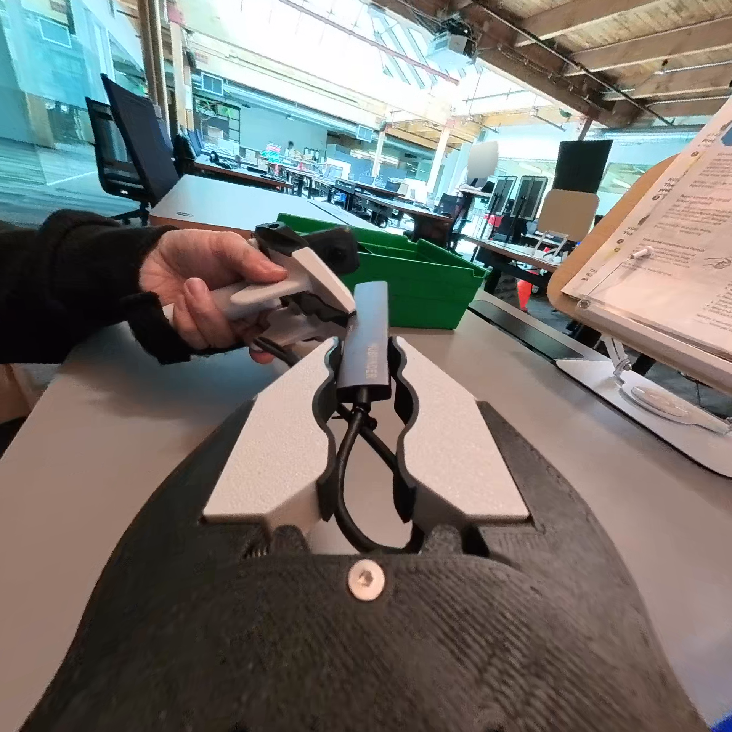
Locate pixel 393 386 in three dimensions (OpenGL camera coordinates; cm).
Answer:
(2.7, -2.0, -30.2)

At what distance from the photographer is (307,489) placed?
6.8 centimetres

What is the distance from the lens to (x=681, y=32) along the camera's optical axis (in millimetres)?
3993

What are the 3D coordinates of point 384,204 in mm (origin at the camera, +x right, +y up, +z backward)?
(197, 1760, -3348)

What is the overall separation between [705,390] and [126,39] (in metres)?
8.979

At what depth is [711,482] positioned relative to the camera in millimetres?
301

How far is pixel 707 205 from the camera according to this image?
34.2cm

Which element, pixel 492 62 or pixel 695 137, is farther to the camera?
pixel 492 62

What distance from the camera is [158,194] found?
1045 millimetres

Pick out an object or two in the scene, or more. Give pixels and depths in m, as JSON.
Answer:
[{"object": "dark grey hub", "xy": [366, 336], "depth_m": 0.138}, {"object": "grey table", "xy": [118, 396], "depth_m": 0.229}, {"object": "green bin", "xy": [416, 285], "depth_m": 0.424}]

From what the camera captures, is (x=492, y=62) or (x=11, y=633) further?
(x=492, y=62)

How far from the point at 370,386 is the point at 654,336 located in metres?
0.361

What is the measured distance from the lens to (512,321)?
2.045ft

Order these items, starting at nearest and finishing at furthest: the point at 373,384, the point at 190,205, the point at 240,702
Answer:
the point at 240,702 < the point at 373,384 < the point at 190,205

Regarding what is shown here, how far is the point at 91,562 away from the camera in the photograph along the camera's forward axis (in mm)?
141

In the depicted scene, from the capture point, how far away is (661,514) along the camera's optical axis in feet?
0.819

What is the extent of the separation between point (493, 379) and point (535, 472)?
13.35 inches

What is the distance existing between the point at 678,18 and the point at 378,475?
22.598 ft
